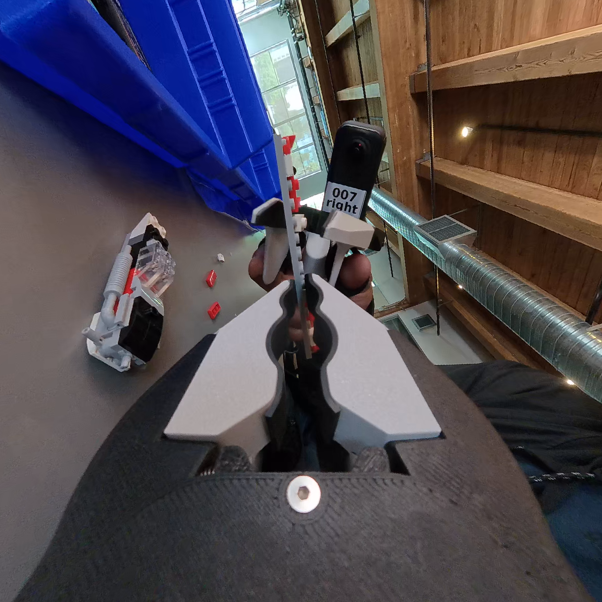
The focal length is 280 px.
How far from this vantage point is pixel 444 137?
4.294m

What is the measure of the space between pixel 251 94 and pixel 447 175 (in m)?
4.594

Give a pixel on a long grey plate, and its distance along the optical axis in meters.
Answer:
(286, 192), 0.127 meters

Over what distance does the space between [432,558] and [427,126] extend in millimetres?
5774

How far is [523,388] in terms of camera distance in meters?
0.342

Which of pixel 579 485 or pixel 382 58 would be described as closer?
pixel 579 485

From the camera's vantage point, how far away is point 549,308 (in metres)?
2.360

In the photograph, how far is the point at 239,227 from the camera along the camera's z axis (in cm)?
48.1

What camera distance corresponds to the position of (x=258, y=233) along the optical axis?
656mm

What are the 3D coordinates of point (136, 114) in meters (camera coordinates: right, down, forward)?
(-0.090, -0.101, 0.154)

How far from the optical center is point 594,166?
2426mm

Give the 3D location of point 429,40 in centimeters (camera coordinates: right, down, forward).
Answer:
(140.6, -285.0, 310.6)

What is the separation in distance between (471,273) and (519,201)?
85.5cm

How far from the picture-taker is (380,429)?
6.4cm

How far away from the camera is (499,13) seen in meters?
2.833

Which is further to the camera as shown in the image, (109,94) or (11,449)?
(109,94)

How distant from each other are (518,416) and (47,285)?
435mm

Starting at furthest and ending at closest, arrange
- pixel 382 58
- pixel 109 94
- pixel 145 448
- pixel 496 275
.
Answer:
pixel 382 58 → pixel 496 275 → pixel 109 94 → pixel 145 448
